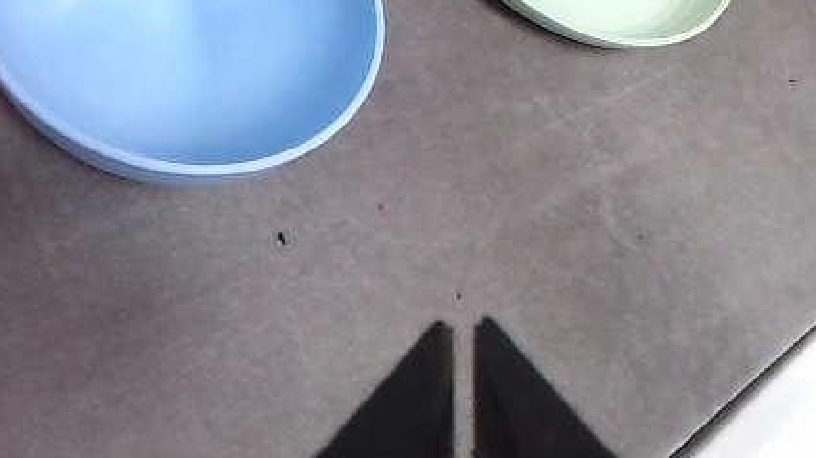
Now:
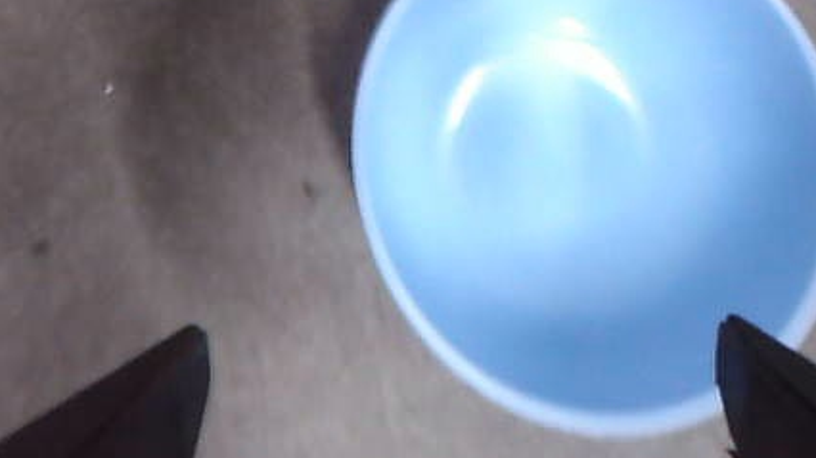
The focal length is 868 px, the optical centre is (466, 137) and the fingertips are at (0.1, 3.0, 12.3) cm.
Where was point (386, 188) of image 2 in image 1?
[5, 34]
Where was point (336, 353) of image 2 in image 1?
out of view
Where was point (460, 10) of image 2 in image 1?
out of view
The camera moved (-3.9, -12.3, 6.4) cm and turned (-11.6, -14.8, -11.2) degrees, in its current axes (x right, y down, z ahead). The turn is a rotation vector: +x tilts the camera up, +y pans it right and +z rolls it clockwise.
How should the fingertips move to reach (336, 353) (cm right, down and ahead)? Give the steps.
Match in image 1: out of view, so can't triangulate
Estimated depth ≈ 25.5 cm
Right of the camera = (x − centre x) × depth / focal length = (336 − 466) × 25.5 / 868 = -3.8 cm
Down from the camera = (y − centre y) × depth / focal length = (353 − 137) × 25.5 / 868 = 6.3 cm
Offset = (right, down, depth) − fingertips = (-3.8, 6.3, 25.5) − (0.1, 3.0, 12.3) = (-3.9, 3.3, 13.2) cm
Would the fingertips close on that exact spot? no
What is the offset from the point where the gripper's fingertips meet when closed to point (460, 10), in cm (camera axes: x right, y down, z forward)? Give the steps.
Match in image 1: out of view, so can't triangulate
Estimated depth ≈ 25.2 cm
Right of the camera = (x − centre x) × depth / focal length = (460 − 466) × 25.2 / 868 = -0.2 cm
Down from the camera = (y − centre y) × depth / focal length = (10 − 137) × 25.2 / 868 = -3.7 cm
Offset = (right, down, depth) − fingertips = (-0.2, -3.7, 25.2) − (0.1, 3.0, 12.3) = (-0.3, -6.7, 12.9) cm
Would the fingertips close on that exact spot? no
